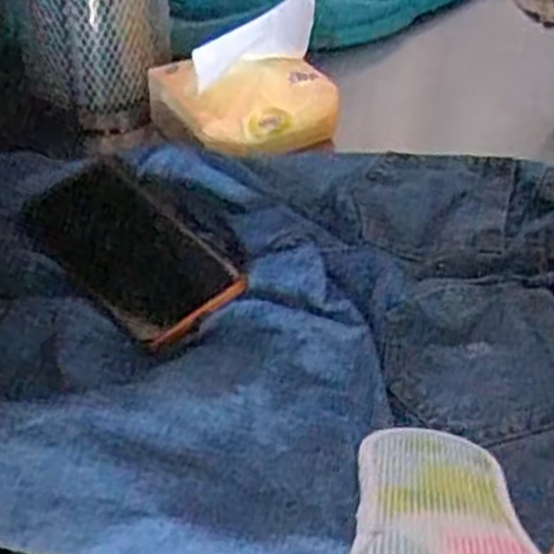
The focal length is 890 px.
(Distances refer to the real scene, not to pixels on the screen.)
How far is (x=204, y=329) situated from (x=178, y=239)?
69mm

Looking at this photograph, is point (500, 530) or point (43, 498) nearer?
point (500, 530)

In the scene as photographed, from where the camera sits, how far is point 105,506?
1.512ft

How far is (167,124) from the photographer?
64.7 centimetres

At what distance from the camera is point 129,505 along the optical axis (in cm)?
46.1

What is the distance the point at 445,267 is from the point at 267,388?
0.143 m

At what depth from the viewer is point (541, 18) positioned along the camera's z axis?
0.934 meters

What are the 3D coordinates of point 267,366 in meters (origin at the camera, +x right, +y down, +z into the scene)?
(-0.005, 0.052, 0.530)

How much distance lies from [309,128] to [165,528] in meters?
0.340

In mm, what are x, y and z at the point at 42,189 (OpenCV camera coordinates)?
(-156, -59, 613)

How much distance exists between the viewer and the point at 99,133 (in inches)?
25.55

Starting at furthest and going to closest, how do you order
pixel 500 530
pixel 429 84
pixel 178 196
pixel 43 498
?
pixel 429 84
pixel 178 196
pixel 43 498
pixel 500 530

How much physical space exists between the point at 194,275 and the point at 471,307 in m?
0.174

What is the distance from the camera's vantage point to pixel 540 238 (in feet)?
1.947

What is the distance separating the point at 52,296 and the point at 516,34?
0.584 meters

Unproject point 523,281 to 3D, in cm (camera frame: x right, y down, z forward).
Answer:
(15.6, 0.3, 55.1)

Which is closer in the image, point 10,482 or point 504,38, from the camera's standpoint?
point 10,482

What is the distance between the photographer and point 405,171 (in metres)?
0.669

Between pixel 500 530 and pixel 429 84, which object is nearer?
pixel 500 530

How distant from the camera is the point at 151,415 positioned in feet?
1.626

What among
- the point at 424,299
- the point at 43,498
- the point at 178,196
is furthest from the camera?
the point at 178,196

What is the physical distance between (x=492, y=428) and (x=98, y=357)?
0.225 meters

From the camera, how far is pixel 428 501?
33.8cm
